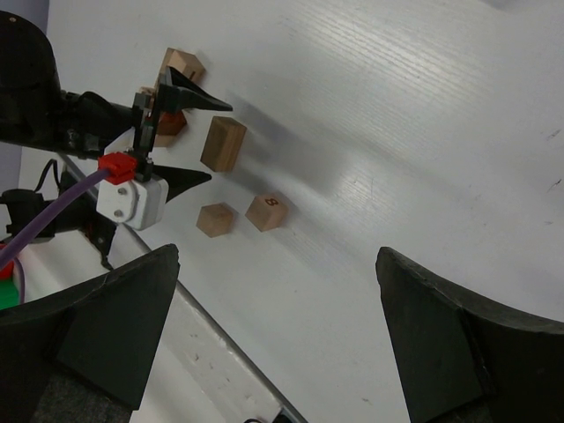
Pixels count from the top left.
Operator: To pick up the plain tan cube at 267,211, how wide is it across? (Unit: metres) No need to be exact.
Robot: Approximately 0.04 metres
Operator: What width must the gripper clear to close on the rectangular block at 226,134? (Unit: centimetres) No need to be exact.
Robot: Approximately 4 centimetres
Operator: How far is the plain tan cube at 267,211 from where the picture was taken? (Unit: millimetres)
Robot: Approximately 376 millimetres
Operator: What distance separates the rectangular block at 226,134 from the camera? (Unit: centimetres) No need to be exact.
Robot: Approximately 39 centimetres
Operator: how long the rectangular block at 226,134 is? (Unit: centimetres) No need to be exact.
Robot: Approximately 6 centimetres
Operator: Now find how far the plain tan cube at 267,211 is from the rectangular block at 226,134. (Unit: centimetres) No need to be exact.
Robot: Approximately 10 centimetres
